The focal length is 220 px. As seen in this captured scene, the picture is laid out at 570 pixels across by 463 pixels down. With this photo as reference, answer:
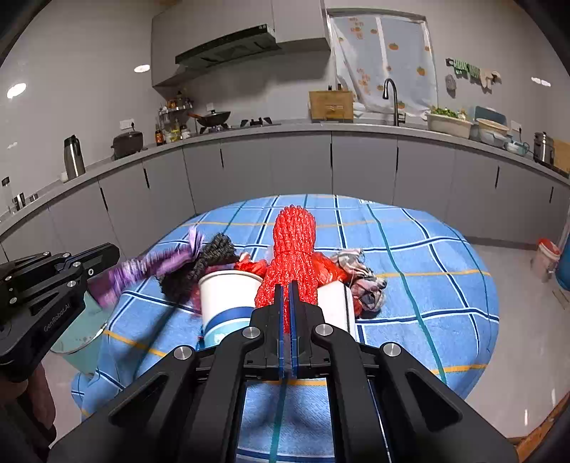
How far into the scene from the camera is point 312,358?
0.068 metres

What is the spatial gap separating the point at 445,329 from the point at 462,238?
0.224 meters

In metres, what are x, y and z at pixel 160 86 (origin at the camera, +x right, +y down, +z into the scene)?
(-1.320, -1.602, 1.729)

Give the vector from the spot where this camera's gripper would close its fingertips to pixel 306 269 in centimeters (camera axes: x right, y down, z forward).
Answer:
(1.6, -1.2, 1.8)

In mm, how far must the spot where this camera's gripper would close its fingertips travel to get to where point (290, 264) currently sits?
25

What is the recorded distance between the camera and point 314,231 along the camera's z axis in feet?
0.590

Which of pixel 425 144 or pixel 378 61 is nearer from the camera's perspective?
pixel 425 144

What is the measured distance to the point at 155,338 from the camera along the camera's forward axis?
0.676 feet

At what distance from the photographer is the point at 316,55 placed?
142.5 centimetres

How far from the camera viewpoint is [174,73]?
4.948 feet

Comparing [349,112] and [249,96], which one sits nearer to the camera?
[349,112]

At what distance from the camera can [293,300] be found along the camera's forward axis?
4.07 inches

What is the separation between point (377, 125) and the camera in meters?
1.124

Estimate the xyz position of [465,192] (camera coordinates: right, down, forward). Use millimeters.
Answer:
(1247, -282, 1089)

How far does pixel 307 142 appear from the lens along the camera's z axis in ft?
4.377

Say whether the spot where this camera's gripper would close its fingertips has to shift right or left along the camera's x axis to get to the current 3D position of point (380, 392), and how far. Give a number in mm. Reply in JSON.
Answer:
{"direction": "right", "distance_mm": 33}

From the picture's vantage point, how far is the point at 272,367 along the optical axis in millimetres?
65

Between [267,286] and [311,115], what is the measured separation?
1.931 metres

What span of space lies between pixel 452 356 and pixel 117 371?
0.364 meters

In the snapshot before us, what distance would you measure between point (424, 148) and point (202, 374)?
4.887 ft

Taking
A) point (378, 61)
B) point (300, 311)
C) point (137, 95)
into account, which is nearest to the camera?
point (300, 311)

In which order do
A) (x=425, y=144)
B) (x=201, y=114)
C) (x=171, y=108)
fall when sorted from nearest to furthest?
1. (x=425, y=144)
2. (x=171, y=108)
3. (x=201, y=114)

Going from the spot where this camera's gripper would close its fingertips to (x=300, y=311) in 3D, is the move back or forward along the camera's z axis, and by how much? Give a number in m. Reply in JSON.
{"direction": "back", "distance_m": 0.035}

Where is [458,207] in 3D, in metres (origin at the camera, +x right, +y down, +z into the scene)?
(1.220, -0.184, 1.154)

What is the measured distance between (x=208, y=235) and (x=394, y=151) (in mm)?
1237

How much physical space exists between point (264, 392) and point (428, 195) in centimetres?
149.7

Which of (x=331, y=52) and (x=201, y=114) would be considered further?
(x=201, y=114)
